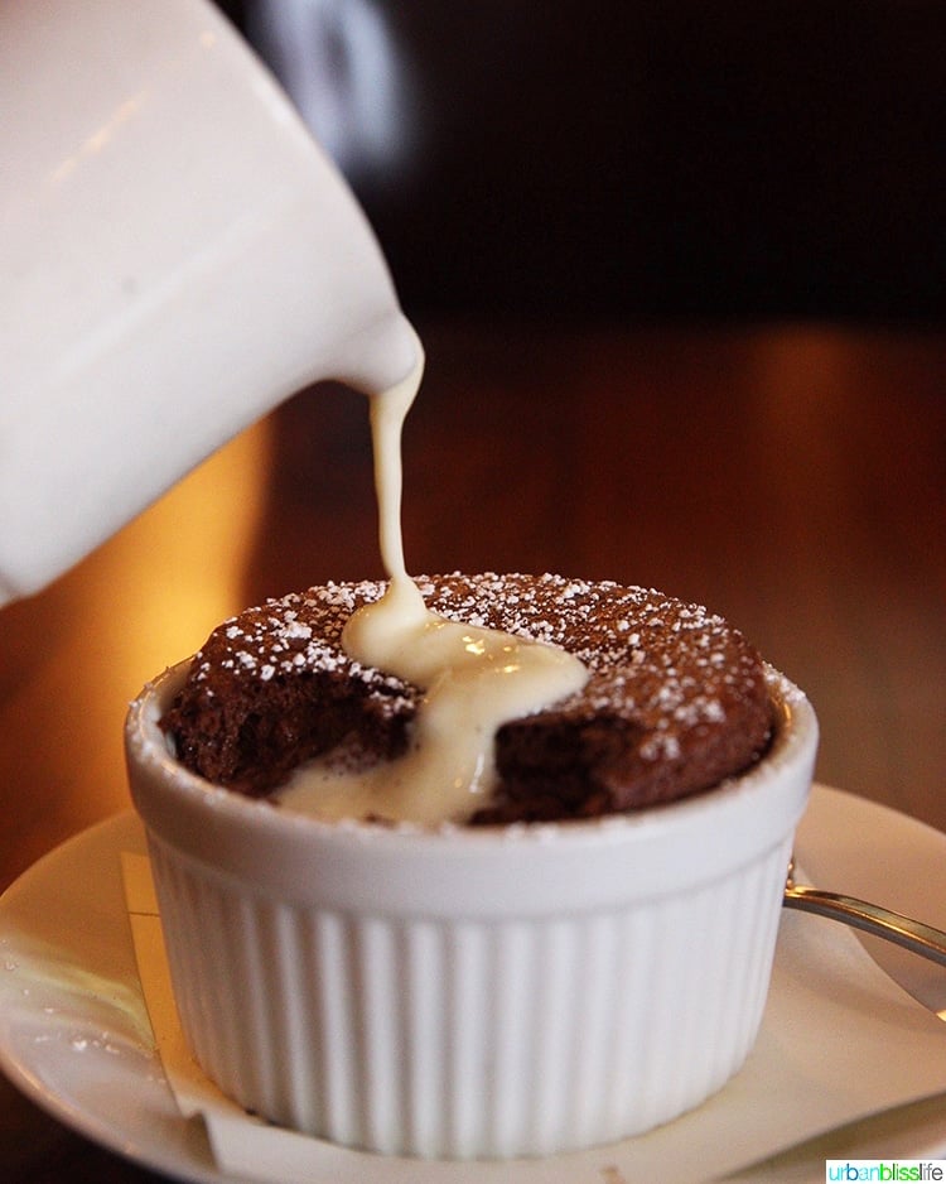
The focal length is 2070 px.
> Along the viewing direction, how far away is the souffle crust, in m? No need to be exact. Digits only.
0.27
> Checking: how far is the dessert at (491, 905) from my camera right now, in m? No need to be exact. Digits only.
0.25
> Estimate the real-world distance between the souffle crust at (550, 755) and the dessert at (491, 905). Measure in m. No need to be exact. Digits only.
0.03
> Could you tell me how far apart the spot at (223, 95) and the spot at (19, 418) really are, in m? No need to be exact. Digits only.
0.04
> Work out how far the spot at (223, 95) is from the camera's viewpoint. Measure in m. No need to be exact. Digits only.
0.24
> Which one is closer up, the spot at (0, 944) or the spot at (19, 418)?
spot at (19, 418)
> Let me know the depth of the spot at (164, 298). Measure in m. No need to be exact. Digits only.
0.24
